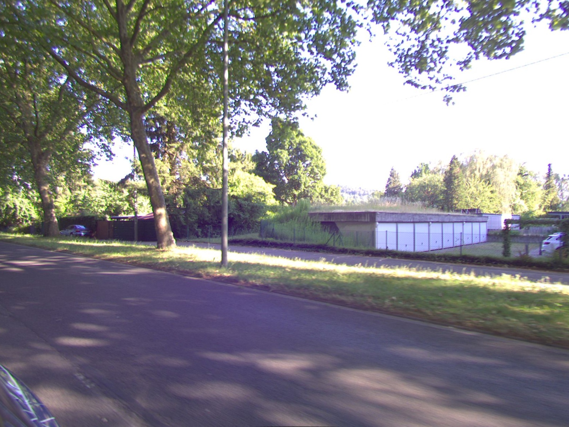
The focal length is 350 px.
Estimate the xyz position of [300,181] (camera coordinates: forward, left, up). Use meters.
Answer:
(44.33, -2.08, 3.88)

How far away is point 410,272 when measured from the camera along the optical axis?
9400 mm

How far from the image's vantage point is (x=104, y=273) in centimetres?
985

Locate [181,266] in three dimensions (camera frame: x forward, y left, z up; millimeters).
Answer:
(9934, 2828, -1423)

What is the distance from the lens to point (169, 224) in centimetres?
1485

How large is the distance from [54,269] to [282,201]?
36.3 meters

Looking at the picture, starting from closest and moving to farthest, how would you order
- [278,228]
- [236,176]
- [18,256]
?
1. [18,256]
2. [278,228]
3. [236,176]

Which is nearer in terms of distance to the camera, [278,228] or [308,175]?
[278,228]

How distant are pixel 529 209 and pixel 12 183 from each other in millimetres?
90344

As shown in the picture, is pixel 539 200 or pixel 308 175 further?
pixel 539 200

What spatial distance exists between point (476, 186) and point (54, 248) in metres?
68.3

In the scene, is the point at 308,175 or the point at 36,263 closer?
the point at 36,263

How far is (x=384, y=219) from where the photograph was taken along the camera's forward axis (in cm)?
2145

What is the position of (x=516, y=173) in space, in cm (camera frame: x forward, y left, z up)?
(6789, -4568, 770)

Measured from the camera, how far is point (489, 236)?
125 ft

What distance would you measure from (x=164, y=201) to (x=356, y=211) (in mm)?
13974

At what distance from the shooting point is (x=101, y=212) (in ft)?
139

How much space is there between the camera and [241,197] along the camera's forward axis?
100ft

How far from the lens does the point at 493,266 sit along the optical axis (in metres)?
11.9

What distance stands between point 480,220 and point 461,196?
24.9m

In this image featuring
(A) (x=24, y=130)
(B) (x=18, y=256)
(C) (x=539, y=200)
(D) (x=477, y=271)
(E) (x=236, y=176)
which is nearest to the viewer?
(D) (x=477, y=271)

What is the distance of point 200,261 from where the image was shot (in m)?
11.3

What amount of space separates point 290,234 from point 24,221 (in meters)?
45.4
